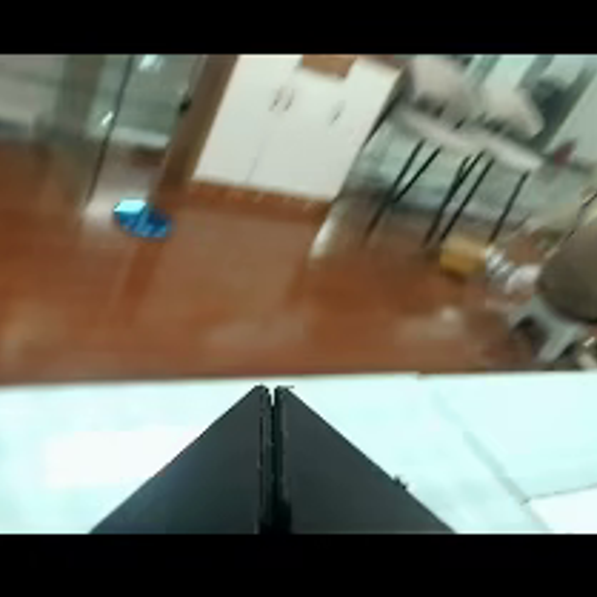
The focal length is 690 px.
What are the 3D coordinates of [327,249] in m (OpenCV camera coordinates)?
(0.148, -0.253, 3.586)

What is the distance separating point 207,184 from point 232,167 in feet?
0.498

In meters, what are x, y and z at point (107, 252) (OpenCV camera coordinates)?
(-0.749, -0.179, 2.673)

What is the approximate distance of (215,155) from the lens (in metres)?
3.280

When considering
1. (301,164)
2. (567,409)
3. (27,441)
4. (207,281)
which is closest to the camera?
(27,441)

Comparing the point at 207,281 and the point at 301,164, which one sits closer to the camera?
the point at 207,281

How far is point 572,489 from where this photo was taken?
1.049 m

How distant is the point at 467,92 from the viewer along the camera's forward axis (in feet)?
12.277

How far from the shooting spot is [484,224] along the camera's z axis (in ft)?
14.858

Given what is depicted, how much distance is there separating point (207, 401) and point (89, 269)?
71.33 inches

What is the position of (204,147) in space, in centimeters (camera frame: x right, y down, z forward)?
(-44.2, -71.1, 321.7)

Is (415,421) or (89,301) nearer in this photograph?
(415,421)

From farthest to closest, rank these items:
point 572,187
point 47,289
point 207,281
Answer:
point 572,187, point 207,281, point 47,289

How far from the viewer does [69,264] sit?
8.201 feet

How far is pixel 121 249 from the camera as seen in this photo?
2.734 metres

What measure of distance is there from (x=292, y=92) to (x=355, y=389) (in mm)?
2494

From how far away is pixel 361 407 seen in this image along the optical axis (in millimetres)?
986

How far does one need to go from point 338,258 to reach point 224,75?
1081 mm

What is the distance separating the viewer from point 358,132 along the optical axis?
359.2cm

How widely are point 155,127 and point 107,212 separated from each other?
443 mm

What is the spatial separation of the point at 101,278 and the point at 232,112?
1106 mm

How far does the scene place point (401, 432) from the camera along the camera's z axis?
97.4 centimetres

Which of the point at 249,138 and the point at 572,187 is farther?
the point at 572,187
